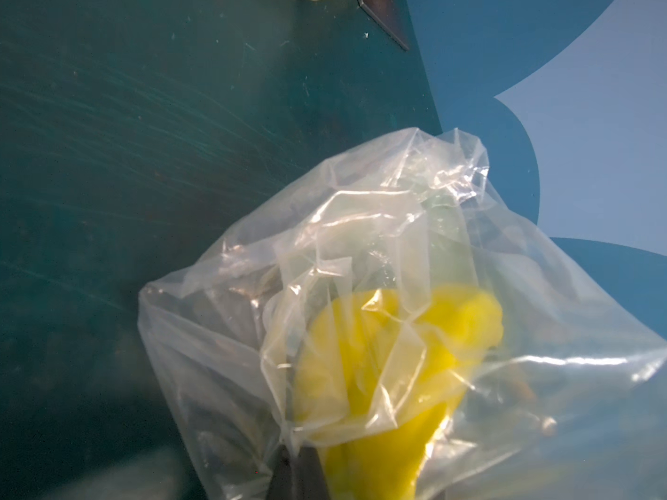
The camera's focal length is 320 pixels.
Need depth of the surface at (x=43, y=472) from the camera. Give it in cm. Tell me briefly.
6.1cm.
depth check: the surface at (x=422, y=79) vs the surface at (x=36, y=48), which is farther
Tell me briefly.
The surface at (x=422, y=79) is further away.
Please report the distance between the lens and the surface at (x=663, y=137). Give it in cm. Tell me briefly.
The camera is 44.5cm from the surface at (x=663, y=137).
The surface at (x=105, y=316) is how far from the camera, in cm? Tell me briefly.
That's 7.7cm.
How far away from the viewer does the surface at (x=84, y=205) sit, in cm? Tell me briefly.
Roughly 7.8cm from the viewpoint.
